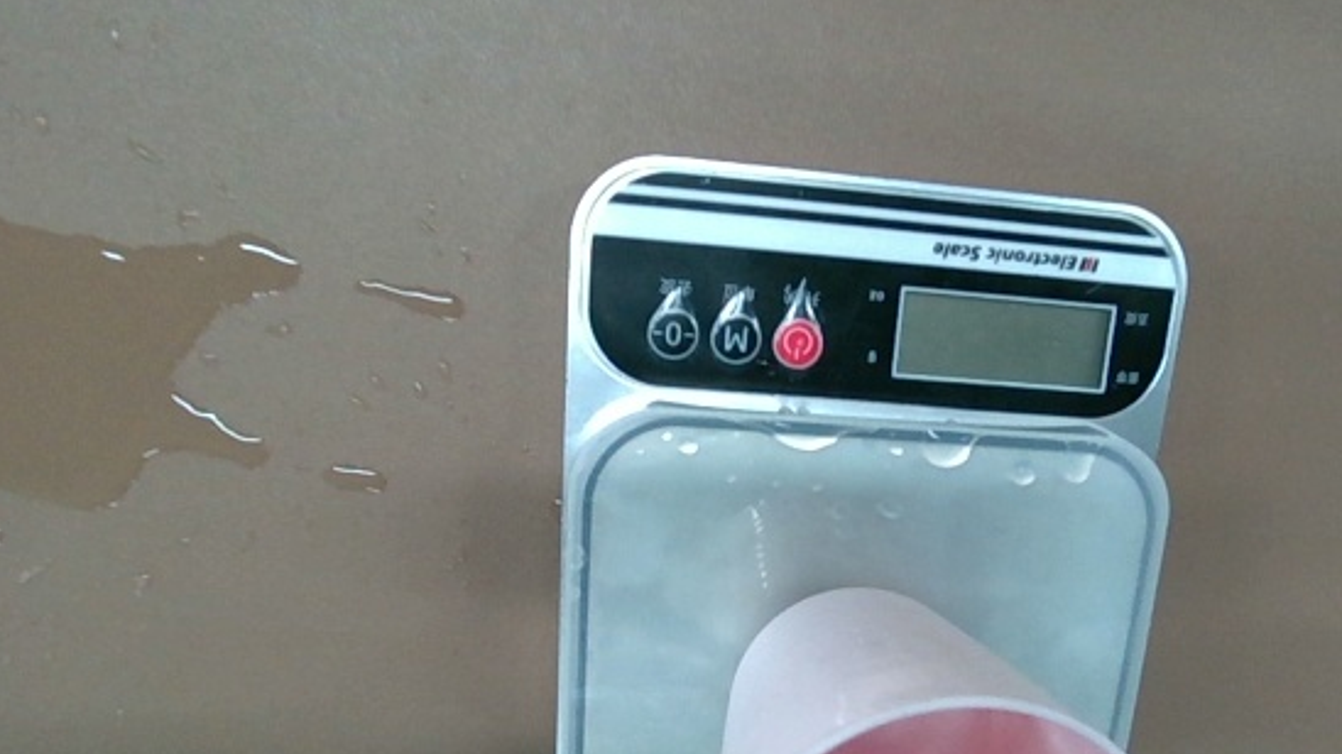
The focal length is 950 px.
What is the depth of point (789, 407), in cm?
22.1
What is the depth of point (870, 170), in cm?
23.4
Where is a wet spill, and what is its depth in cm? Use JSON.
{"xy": [86, 321], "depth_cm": 22.3}
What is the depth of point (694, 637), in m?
0.225
